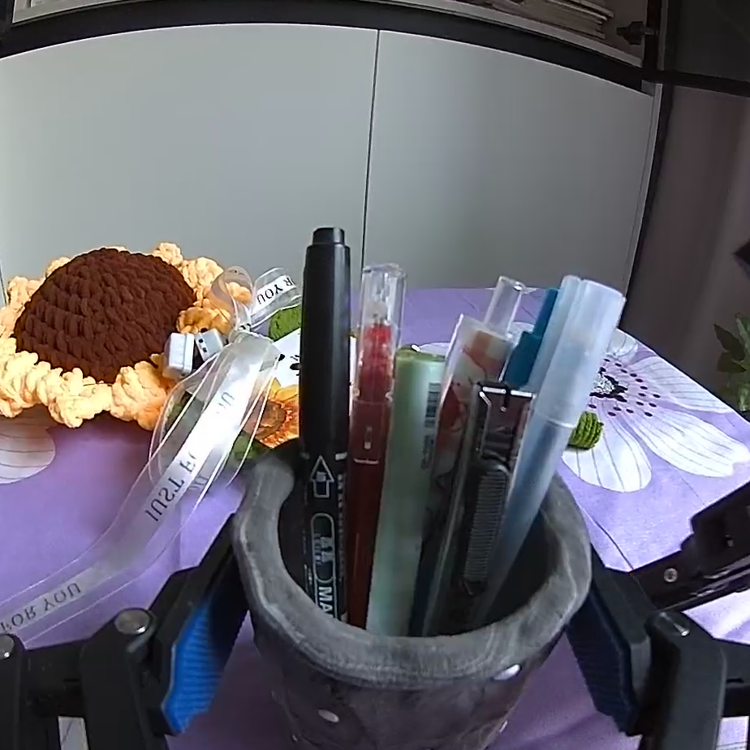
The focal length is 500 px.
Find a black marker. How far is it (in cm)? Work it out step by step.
Pixel: (325, 295)
Opposite edges: (299, 423), (348, 424)
Size in pixels = √((348 − 299)² + (424 − 423)²) = 49 px
Actual size ≈ 1.0 cm
Depth = focal length × actual size ÷ size in pixels = 500 × 1.0 ÷ 49 = 10.2 cm
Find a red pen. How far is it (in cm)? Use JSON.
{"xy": [384, 281], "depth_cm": 11.0}
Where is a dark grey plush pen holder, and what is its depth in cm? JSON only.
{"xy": [393, 720], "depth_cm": 7.3}
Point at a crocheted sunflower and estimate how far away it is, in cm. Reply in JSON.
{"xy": [77, 339], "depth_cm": 24.0}
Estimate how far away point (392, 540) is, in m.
0.103
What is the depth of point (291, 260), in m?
0.643
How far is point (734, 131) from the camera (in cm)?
63.1
